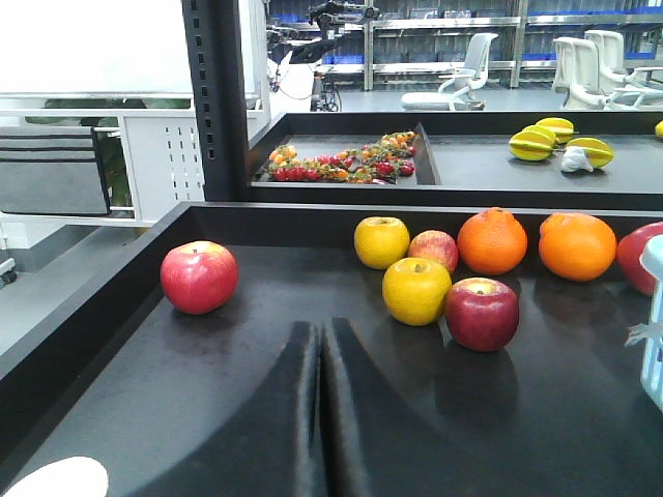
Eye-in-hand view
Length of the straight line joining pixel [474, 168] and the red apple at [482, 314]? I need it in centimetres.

around 76.3 centimetres

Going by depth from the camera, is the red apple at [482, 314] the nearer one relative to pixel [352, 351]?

no

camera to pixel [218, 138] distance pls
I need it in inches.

around 32.7 inches

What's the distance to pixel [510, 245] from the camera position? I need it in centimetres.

around 71.1 centimetres

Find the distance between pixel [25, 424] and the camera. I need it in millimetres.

around 473 millimetres

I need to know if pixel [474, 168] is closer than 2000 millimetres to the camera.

yes

